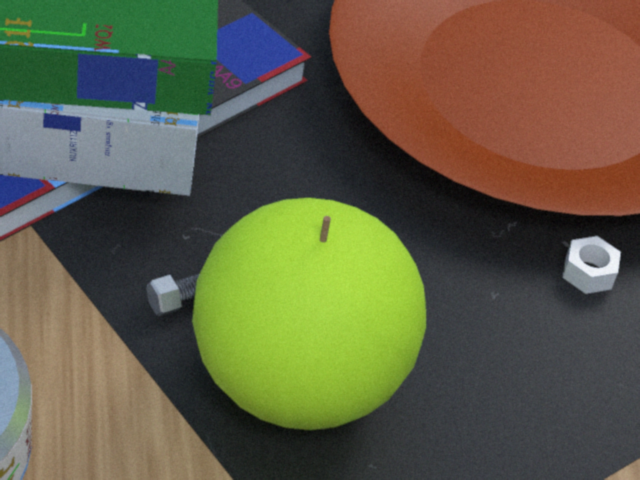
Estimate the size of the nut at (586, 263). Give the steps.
Physical span ≈ 2.0 cm
Edge pixels: (566, 260), (617, 269)
Apparent span = √((617 - 566)² + (269 - 260)²) = 52 px
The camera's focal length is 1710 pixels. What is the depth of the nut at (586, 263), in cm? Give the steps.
Distance from the camera = focal length × physical span / apparent span = 1710 × 2.0 / 52 = 65.8 cm
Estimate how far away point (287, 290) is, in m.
0.550
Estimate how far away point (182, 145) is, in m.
0.631
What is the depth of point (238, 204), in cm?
66.9
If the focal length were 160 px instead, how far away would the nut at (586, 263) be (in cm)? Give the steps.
Distance from the camera = focal length × physical span / apparent span = 160 × 2.0 / 52 = 6.2 cm
